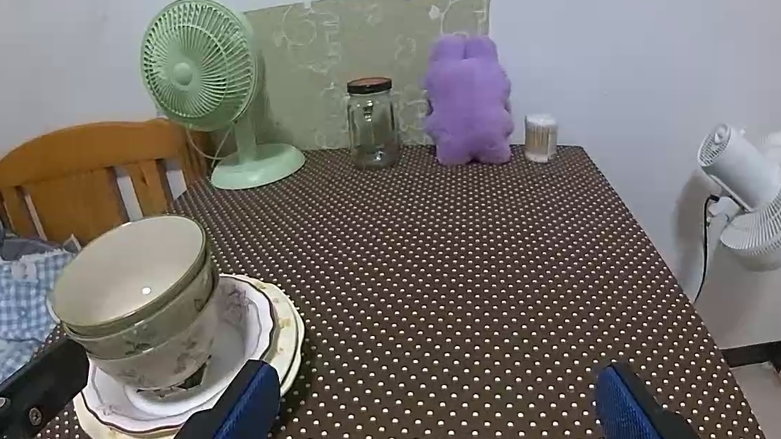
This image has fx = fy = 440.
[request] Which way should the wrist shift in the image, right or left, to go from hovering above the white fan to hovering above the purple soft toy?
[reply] Left
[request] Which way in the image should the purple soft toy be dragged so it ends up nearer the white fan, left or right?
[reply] Right
